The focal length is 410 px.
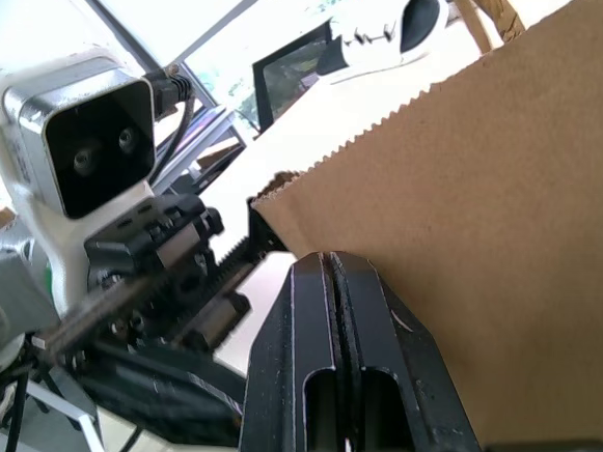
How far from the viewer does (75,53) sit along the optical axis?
0.121 meters

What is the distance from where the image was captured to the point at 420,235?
0.091m

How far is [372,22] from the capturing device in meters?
0.521

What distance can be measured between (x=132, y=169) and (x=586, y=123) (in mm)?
127

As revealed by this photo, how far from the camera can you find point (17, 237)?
185 millimetres

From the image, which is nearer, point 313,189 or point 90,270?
point 313,189

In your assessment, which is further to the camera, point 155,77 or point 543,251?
point 155,77

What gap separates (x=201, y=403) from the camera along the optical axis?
0.295ft

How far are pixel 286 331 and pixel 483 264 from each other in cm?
4.7

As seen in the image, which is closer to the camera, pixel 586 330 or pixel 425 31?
pixel 586 330

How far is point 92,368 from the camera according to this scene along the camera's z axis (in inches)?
4.33

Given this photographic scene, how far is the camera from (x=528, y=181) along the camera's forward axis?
81 mm

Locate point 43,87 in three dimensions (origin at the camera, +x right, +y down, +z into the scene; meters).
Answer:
(-0.071, -0.038, 0.111)

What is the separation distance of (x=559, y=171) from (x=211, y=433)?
0.091m

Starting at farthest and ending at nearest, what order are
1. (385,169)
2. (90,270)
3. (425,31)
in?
(425,31)
(90,270)
(385,169)

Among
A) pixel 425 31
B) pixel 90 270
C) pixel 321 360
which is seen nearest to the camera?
pixel 321 360

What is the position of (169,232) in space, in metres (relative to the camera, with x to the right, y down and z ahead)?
(-0.044, 0.002, 0.135)

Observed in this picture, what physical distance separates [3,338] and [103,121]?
151mm

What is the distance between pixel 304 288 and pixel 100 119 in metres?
0.085

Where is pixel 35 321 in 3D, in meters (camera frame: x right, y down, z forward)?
(-0.133, 0.048, 0.201)

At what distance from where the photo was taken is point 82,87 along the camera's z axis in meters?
0.116

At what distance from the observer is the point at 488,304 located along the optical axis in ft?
0.296

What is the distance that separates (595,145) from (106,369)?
4.85 inches
